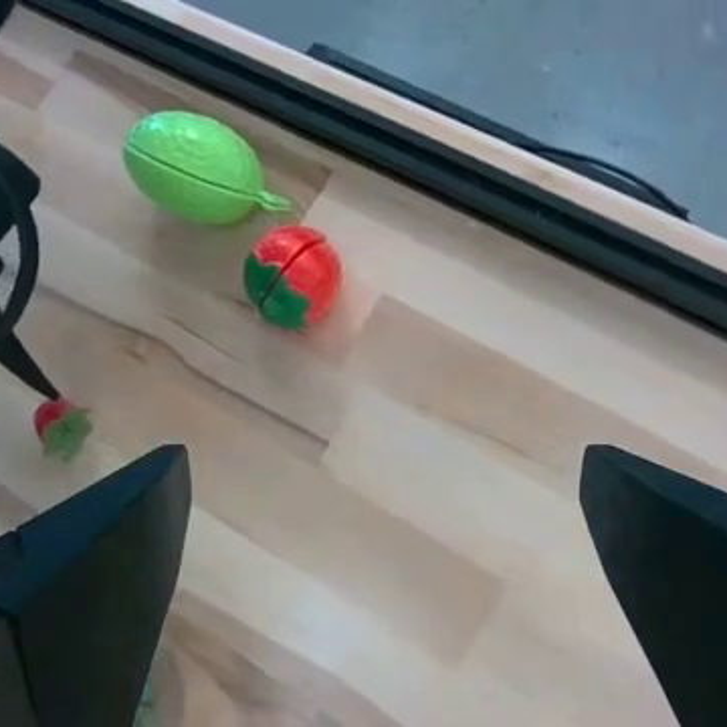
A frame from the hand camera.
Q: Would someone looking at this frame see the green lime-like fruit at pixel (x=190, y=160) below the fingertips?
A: no
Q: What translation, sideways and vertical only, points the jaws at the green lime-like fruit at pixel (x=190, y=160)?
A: left by 0.080 meters and up by 0.036 meters
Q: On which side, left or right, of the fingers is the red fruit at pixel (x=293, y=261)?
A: left
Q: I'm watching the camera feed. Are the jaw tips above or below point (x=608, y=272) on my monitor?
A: below
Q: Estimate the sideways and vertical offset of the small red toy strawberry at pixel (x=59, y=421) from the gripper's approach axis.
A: left by 0.143 meters and down by 0.079 meters
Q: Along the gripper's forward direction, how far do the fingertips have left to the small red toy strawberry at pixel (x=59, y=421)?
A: 0.182 meters
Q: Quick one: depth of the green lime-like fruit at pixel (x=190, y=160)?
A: 0.299 meters
